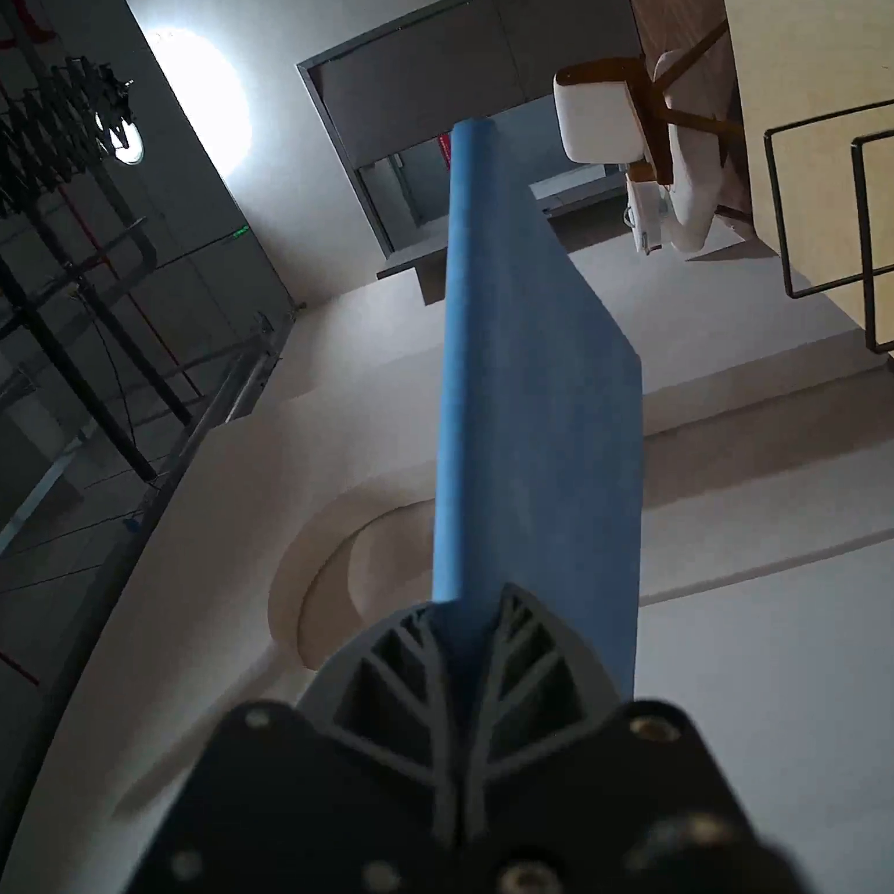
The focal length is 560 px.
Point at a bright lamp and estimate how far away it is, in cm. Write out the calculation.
Location: (200, 88)
Edges: (175, 27), (245, 156)
Size in the image = sqrt((245 - 175)**2 + (156 - 27)**2) = 147 px
Real size ~ 94.9 cm
Distance = focal length * real size / size in the image = 560 * 94.9 / 147 = 361.5 cm
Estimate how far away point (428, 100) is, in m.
3.49
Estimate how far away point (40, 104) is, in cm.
146.3
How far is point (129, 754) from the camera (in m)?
1.53
